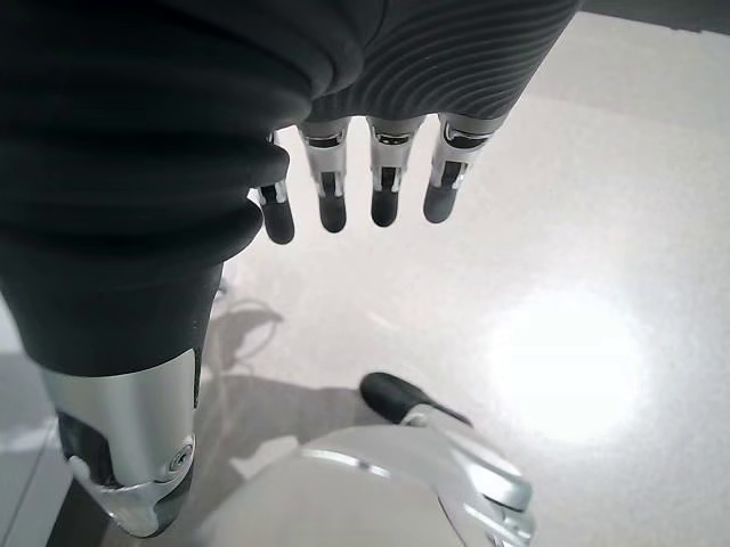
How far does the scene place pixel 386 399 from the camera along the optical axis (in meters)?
0.625

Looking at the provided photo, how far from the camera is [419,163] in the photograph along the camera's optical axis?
669mm

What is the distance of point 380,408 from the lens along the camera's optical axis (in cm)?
63.0

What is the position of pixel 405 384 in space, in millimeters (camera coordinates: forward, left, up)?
(635, -82, -197)

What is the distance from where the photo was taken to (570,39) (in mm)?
624

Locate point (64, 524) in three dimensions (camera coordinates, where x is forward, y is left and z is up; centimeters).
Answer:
(60.0, 51.0, -43.0)

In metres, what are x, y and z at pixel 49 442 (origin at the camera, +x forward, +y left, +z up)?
(0.529, 0.469, -0.252)

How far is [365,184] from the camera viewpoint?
691mm

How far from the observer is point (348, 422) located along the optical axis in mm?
656

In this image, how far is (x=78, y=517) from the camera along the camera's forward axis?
0.620 meters

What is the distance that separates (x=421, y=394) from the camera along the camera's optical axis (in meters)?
0.620

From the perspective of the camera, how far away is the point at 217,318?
28.60 inches
